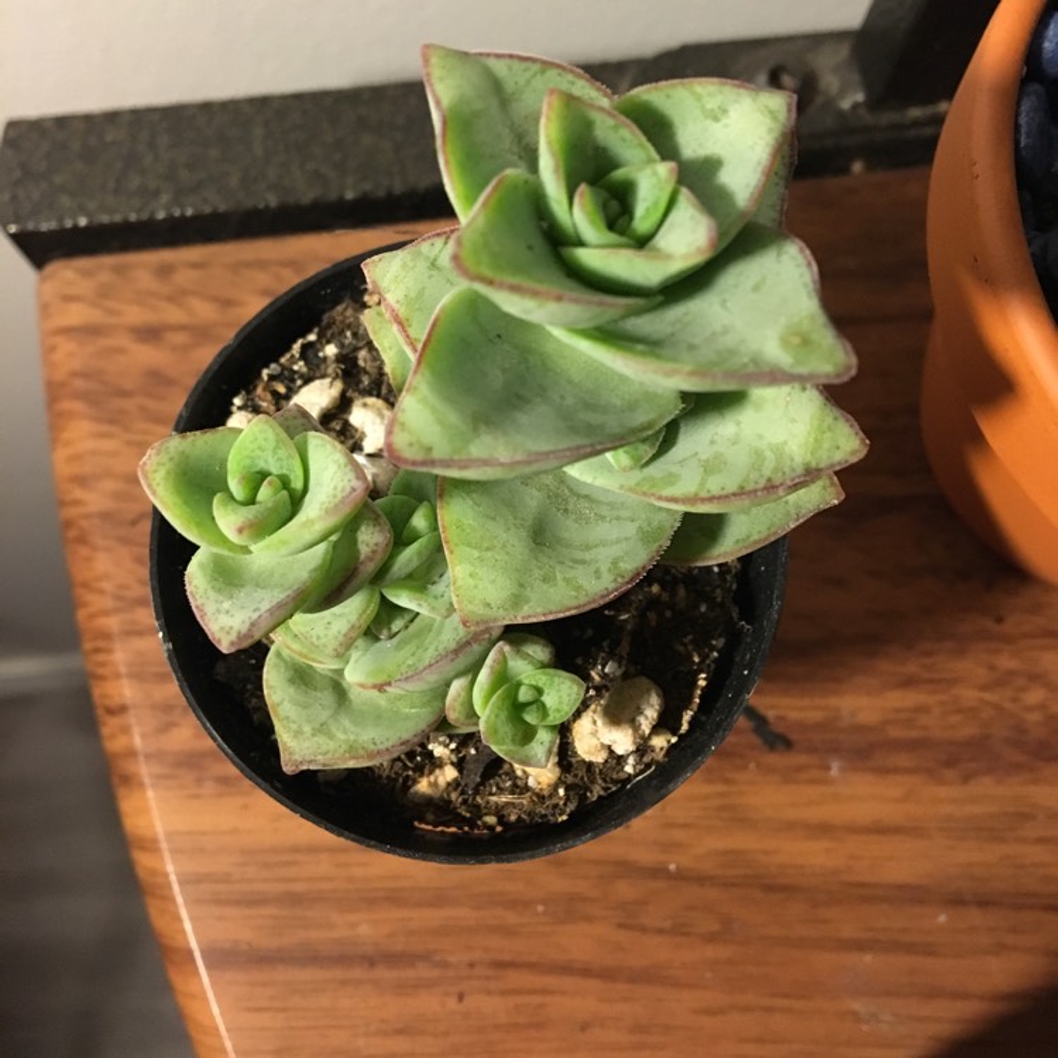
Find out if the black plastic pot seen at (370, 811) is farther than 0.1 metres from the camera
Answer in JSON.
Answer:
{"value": true}
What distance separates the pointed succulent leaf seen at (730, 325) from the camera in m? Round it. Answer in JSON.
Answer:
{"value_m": 0.15}
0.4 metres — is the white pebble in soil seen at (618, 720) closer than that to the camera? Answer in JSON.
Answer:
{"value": true}
